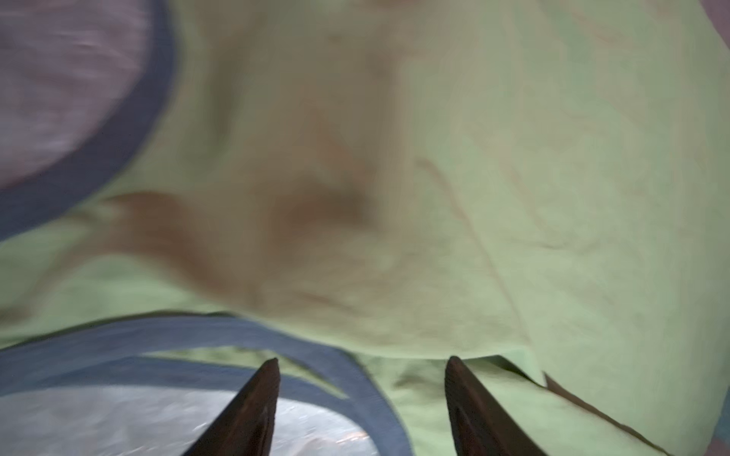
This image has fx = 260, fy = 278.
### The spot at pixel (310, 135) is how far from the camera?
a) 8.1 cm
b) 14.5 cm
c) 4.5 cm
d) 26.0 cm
b) 14.5 cm

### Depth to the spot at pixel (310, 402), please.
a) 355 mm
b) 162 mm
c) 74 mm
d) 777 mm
b) 162 mm

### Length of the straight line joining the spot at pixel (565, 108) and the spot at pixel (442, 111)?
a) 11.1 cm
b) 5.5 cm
a) 11.1 cm

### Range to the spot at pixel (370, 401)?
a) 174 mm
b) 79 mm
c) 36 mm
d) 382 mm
a) 174 mm

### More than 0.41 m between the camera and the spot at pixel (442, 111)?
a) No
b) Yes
a) No

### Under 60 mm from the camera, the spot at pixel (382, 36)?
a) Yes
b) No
b) No

